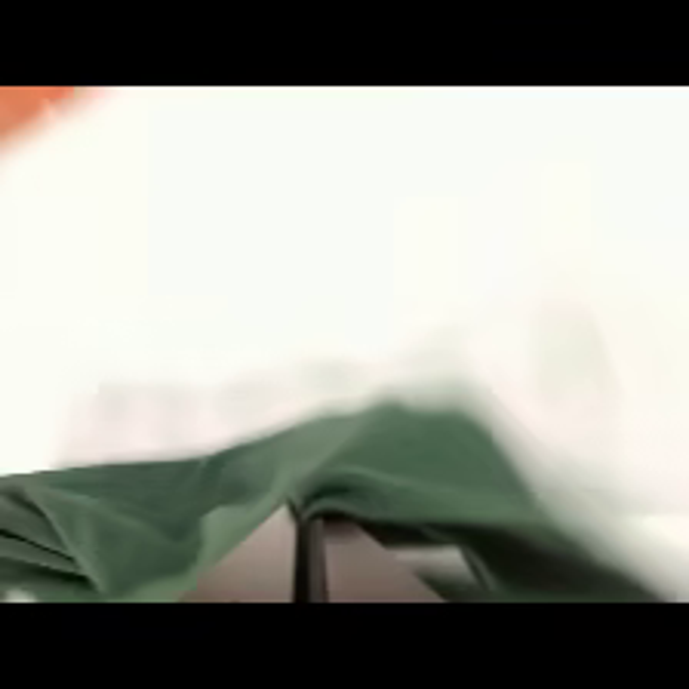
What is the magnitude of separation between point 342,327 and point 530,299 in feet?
0.422

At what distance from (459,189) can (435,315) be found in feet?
0.249

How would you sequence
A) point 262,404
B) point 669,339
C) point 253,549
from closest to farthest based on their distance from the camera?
point 253,549 → point 669,339 → point 262,404

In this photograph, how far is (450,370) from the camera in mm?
428

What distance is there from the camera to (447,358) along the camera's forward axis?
1.408 feet

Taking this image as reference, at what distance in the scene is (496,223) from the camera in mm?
405

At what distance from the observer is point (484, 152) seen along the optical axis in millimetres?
407

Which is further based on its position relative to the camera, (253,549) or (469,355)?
(469,355)

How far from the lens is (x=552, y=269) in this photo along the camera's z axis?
1.270 ft

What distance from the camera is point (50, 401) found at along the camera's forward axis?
61.0 centimetres

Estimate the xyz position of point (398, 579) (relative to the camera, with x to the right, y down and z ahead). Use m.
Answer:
(0.020, 0.039, 0.141)

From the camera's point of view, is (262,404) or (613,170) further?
(262,404)

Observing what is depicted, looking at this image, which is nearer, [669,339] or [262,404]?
[669,339]

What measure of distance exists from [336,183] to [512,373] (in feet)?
0.580

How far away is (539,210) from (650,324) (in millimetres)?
85

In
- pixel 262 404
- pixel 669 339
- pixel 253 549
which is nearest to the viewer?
pixel 253 549

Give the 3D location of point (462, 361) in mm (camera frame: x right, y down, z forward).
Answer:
(98, -13, 423)

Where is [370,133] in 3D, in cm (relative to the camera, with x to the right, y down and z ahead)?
(4.6, -16.1, 45.6)

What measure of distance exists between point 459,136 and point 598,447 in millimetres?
195

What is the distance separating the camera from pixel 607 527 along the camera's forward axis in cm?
37.0

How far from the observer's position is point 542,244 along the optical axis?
0.389 metres

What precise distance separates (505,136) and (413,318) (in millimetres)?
117

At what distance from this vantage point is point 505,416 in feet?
1.332
